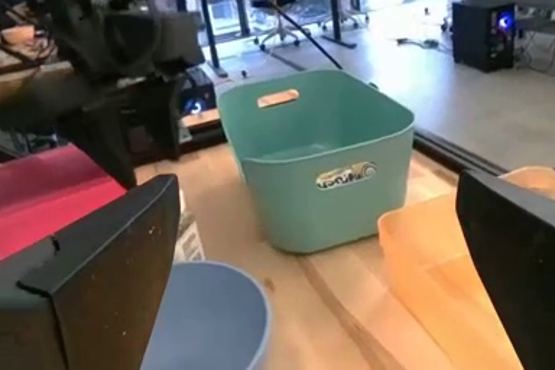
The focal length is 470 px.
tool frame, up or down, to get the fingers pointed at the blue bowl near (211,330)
down
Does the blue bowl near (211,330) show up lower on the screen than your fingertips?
yes
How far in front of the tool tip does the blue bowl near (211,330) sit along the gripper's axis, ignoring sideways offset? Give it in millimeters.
196 mm
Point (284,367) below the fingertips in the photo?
yes
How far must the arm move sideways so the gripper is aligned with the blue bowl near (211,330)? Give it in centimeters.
left: 7.0 cm
